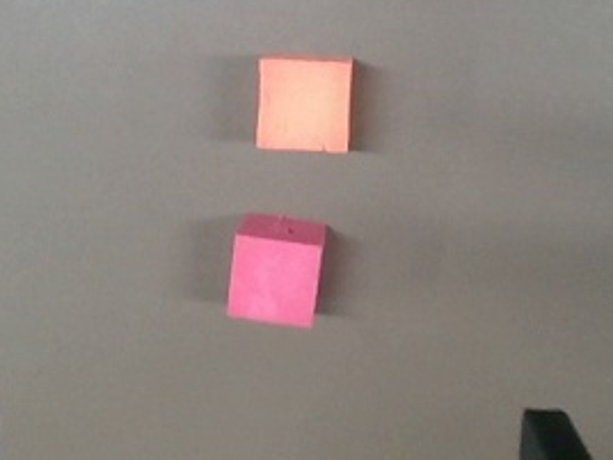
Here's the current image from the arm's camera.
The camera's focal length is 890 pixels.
Q: Compute the depth of the orange block in camera coordinates. (Unit: cm) Roughly is fine. Say it as you would aloud.
A: Fifty-nine centimetres
Q: From where this photo was taken, how far away is the pinkish-red matte cube? (Unit: cm) Roughly is fine. Say it as you would aloud.
A: Sixty centimetres
Q: Edge to edge, how wide is the pinkish-red matte cube? (Unit: cm) Roughly is fine. Say it as you would aloud.
A: Six centimetres
